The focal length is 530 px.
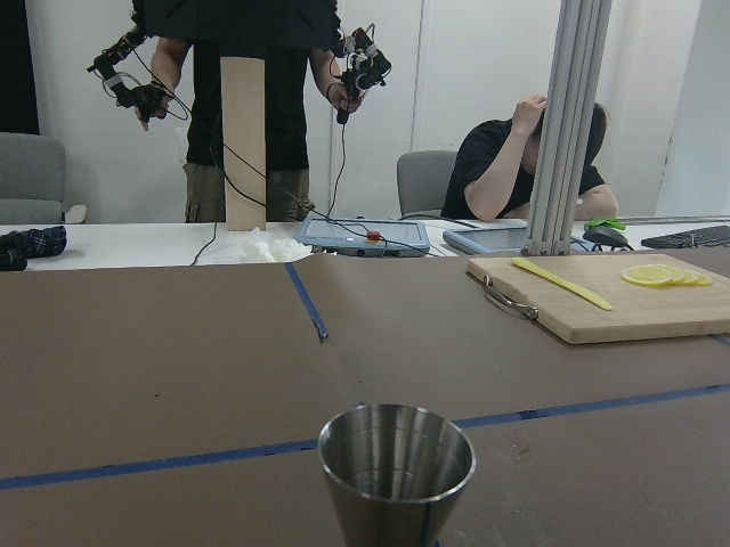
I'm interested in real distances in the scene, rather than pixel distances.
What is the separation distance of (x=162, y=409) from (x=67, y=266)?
2.368 feet

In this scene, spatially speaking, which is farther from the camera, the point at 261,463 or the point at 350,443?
the point at 261,463

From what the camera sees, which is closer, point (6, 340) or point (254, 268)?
point (6, 340)

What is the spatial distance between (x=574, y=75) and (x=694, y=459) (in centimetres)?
54.1

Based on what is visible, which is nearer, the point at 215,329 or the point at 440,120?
the point at 215,329

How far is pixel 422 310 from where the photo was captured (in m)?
0.58

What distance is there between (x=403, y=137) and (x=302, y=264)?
210.5cm

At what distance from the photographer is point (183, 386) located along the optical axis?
0.41m

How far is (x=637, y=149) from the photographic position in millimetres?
2535

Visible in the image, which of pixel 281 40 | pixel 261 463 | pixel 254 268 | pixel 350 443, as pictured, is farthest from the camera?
pixel 281 40

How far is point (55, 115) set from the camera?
2.21m

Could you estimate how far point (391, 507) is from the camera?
14.2cm

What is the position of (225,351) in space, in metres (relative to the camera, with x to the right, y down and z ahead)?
(-0.124, 0.067, 0.470)

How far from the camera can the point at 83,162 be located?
2.29 m

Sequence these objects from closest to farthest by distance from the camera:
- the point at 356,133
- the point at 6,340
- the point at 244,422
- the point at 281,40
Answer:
the point at 244,422 → the point at 6,340 → the point at 281,40 → the point at 356,133

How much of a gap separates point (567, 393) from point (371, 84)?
1042 millimetres

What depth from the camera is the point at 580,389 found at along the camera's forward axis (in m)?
0.44

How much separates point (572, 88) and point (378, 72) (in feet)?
2.11

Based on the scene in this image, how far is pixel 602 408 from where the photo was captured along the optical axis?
41.1 cm

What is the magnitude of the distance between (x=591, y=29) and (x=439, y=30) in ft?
6.70

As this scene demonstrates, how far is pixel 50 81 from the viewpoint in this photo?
2.16 m

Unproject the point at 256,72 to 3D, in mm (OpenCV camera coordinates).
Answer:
(-246, -460, 1193)

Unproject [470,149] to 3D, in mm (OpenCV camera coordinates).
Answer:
(322, -389, 1628)
